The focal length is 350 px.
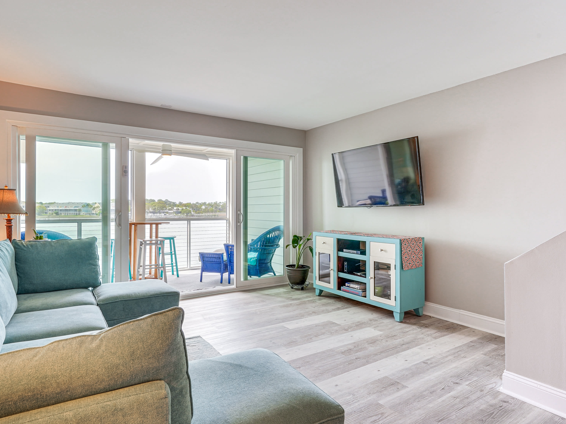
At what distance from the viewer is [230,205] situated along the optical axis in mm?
6807

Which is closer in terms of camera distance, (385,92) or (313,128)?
(385,92)

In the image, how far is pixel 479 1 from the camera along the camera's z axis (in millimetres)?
2074

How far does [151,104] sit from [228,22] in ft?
7.00

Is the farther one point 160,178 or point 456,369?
point 160,178

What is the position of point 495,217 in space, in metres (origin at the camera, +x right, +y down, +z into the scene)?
(1.91, 0.05, 3.21)

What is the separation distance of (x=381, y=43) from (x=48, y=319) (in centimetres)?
288

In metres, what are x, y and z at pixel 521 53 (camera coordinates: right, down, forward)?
(1.85, -1.24, 2.75)

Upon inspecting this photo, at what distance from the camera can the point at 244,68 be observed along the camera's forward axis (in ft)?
9.95

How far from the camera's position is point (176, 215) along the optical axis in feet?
21.1

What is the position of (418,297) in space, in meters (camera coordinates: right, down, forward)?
(1.40, 0.88, 3.68)

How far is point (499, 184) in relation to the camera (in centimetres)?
317

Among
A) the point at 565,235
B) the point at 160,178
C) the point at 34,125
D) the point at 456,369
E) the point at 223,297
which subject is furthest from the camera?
the point at 160,178

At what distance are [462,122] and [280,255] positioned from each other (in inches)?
118

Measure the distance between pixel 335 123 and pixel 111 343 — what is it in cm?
455

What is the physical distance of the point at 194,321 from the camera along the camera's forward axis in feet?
11.6

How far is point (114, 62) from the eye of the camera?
9.47 ft

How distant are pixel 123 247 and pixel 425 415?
3368 millimetres

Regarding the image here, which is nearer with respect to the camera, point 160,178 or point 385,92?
point 385,92

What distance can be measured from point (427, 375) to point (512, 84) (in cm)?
252

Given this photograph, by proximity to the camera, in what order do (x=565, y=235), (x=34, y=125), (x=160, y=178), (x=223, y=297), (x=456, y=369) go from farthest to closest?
(x=160, y=178), (x=223, y=297), (x=34, y=125), (x=456, y=369), (x=565, y=235)

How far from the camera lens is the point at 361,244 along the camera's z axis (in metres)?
4.02

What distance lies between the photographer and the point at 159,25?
2324 millimetres
